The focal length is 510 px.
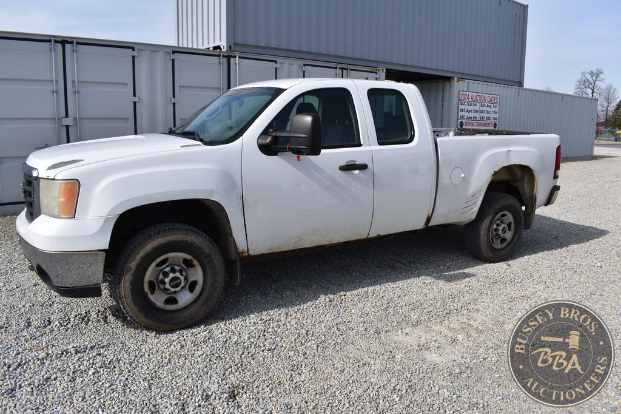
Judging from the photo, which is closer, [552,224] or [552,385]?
[552,385]

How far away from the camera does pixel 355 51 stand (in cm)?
1270

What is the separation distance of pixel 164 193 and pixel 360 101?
194 cm

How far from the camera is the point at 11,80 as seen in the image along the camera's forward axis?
7059 millimetres

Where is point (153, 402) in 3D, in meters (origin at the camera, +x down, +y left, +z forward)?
(1.08, 0.87, 2.82)

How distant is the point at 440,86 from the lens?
51.2ft

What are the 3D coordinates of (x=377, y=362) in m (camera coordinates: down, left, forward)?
(1.01, -0.43, 3.31)

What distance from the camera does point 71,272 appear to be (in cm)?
337

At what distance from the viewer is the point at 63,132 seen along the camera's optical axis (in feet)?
24.5

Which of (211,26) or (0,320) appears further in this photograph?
(211,26)

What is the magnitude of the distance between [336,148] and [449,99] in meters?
12.1

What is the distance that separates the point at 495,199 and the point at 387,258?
1299 millimetres

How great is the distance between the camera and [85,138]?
7688mm

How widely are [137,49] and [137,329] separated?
5416 millimetres

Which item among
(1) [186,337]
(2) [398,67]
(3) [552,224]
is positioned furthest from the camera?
(2) [398,67]

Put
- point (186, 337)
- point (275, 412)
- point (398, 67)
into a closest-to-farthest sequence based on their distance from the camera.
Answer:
point (275, 412)
point (186, 337)
point (398, 67)

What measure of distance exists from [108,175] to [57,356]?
122cm

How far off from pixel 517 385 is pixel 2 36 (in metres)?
7.44

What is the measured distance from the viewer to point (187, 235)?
3.63m

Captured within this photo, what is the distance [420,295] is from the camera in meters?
4.47

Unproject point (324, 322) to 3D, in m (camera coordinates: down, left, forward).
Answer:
(0.88, -0.10, 3.89)

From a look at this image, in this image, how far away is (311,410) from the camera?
2791mm
